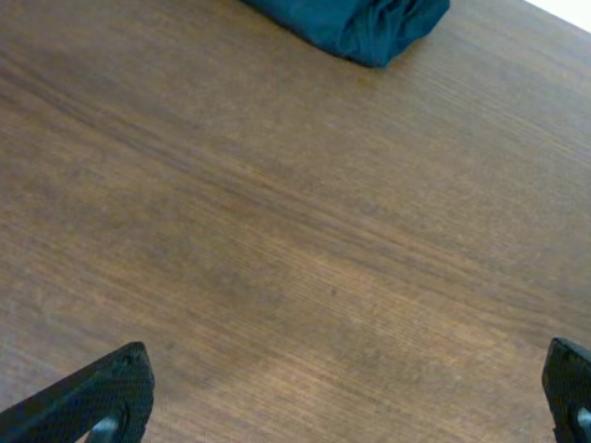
Projected onto the approach axis, the distance from the fingertips to the dark blue garment seen at 363,26 comes to 25 cm.
Before approaching the dark blue garment seen at 363,26, the arm must first move 1 cm to the right and 7 cm up.
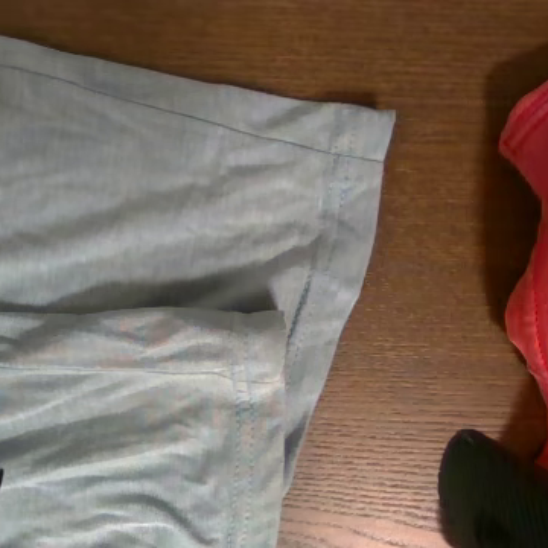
Projected onto the approach axis, the distance from the fingertips to the cloth seen at 54,233 comes to 12 cm.
Before approaching the cloth seen at 54,233, the arm must first move 7 cm to the left and 0 cm up.
